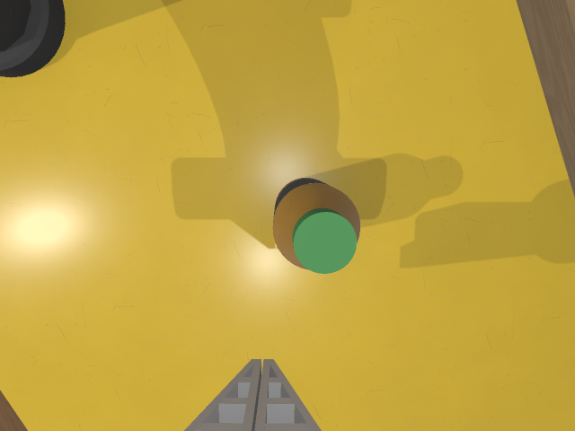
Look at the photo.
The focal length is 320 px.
How much distance lies between point [259, 154] and the bottle at pixel [316, 228], point to point? Answer: Roughly 12 cm.
How much distance lies between point [129, 373] and point [265, 144], point to point? Answer: Roughly 23 cm.
How much distance lies between point [517, 313] and point [473, 355], point to point? Answer: Roughly 5 cm.
